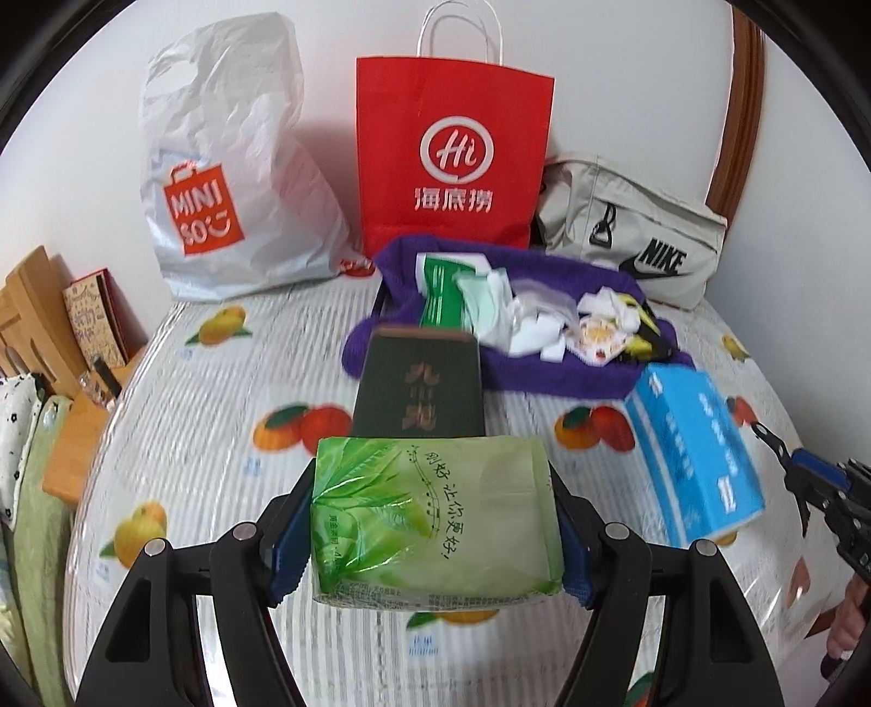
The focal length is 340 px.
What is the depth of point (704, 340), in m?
0.38
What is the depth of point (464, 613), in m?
0.17
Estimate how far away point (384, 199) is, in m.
0.36
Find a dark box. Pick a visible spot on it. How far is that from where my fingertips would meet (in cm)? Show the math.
Where the fingertips would meet: at (429, 465), depth ≈ 13.1 cm
Dark box: at (419, 392), depth ≈ 20.1 cm
Ahead = object depth - fingertip depth = 20.1 - 13.1 = 7.0 cm
Right of the fingertips ≈ -0.6 cm
Down from the fingertips ≈ -2.6 cm
Distance = sqrt(ahead^2 + right^2 + down^2) = sqrt(7.0^2 + (-0.6)^2 + (-2.6)^2) = 7.5 cm
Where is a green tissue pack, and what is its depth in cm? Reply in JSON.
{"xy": [430, 517], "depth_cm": 8.6}
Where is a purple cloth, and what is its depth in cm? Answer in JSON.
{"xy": [572, 376], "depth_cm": 26.9}
